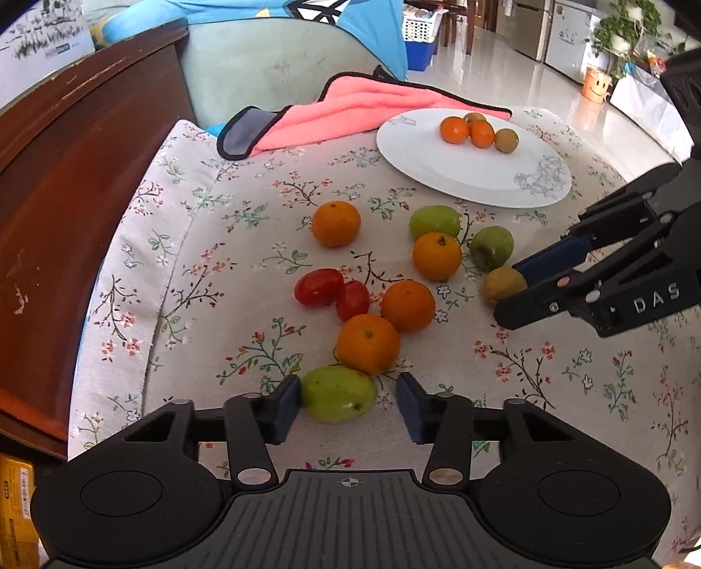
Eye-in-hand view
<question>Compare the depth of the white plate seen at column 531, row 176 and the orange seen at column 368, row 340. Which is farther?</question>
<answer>white plate</answer>
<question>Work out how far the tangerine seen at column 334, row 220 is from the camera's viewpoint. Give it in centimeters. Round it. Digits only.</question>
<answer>21</answer>
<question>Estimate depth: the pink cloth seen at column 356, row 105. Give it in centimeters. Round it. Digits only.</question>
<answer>33</answer>
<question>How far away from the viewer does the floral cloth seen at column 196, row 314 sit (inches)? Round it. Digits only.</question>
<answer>8</answer>
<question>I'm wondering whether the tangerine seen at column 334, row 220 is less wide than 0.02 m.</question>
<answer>No.</answer>
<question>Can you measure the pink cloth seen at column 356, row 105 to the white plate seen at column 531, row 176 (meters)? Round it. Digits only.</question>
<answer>0.21</answer>
